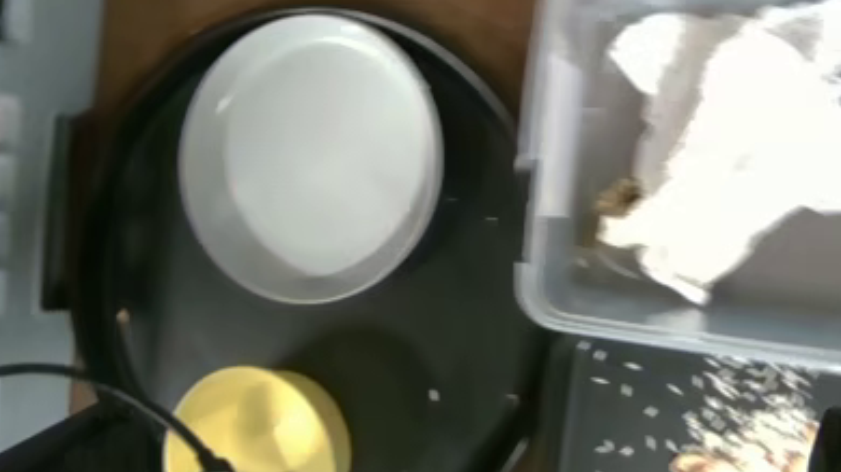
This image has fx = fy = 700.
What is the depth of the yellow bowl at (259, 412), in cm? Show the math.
Real size ≈ 11.2 cm
Opposite edges: (194, 385), (348, 471)
Apparent size = √((348 - 194)² + (471 - 385)²) = 176 px
Depth = focal length · real size / apparent size = 700 · 11.2 / 176 = 44.5 cm
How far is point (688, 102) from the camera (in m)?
0.37
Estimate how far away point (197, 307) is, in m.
0.50
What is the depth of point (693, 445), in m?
0.40
